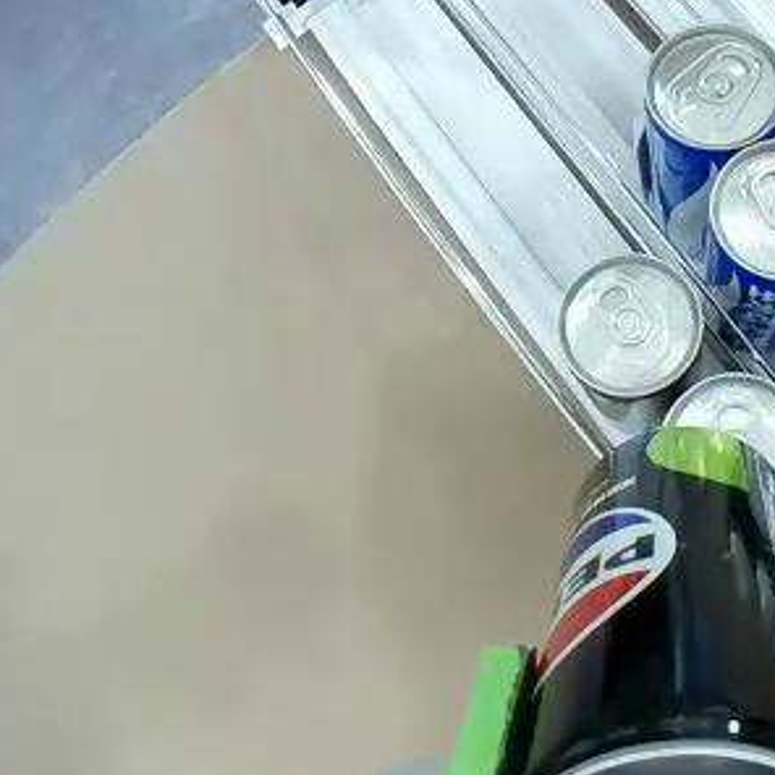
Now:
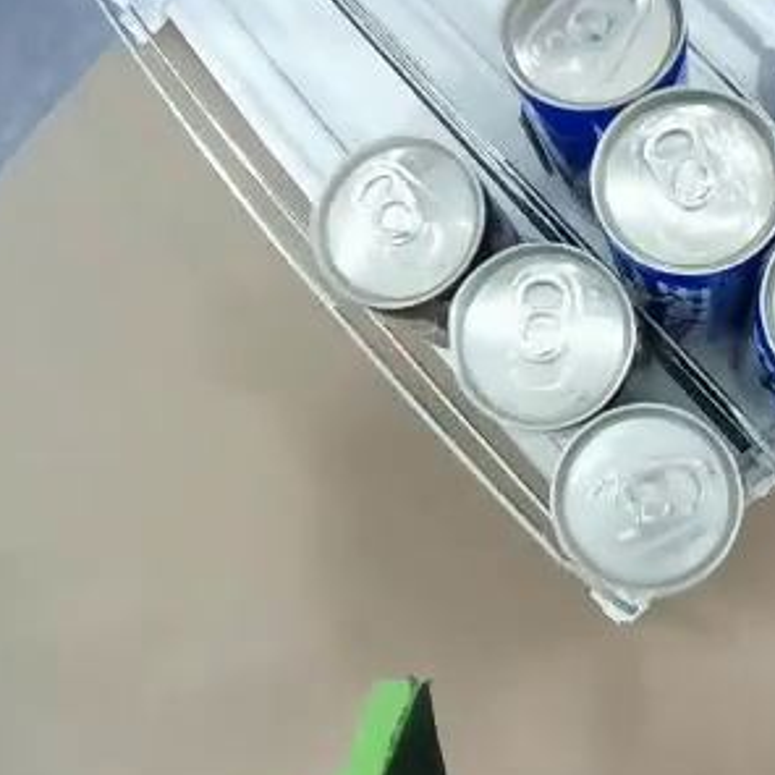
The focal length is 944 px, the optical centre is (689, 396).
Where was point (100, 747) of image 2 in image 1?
[177, 669]
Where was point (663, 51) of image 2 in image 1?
[769, 111]
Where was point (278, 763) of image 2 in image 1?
[350, 691]
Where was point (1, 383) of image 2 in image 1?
[121, 333]
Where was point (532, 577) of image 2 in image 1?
hidden
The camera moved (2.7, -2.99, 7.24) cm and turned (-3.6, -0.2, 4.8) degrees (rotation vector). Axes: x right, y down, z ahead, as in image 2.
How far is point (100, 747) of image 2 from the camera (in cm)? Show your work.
Match in image 1: (177, 669)
Lens distortion: too large to triangulate
Estimated depth ≈ 36.9 cm
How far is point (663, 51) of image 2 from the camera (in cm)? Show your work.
Match in image 1: (769, 111)
Lens distortion: too large to triangulate
Estimated depth ≈ 24.5 cm
